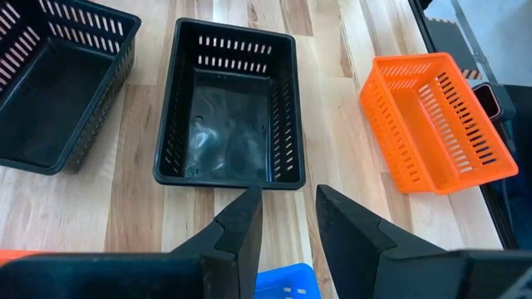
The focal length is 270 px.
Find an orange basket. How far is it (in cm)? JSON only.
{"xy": [444, 149], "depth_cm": 33.1}
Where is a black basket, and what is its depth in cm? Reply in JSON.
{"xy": [229, 144], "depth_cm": 27.1}
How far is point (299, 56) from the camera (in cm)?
34.2
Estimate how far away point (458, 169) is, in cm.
31.8
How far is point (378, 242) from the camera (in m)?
0.063
